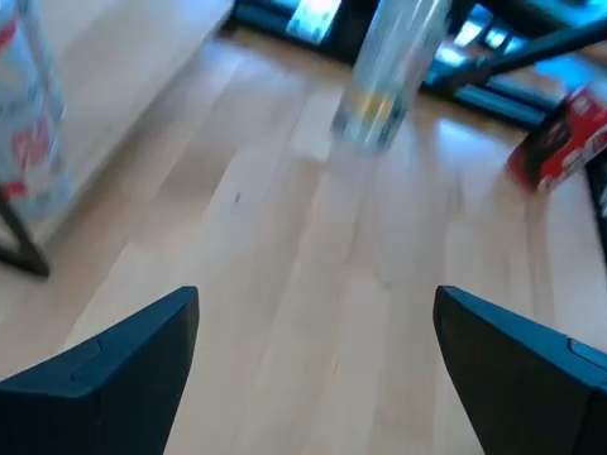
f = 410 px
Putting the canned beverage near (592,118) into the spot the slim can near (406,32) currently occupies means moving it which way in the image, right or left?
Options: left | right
left
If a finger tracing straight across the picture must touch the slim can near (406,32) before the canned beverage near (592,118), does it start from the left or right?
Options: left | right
left
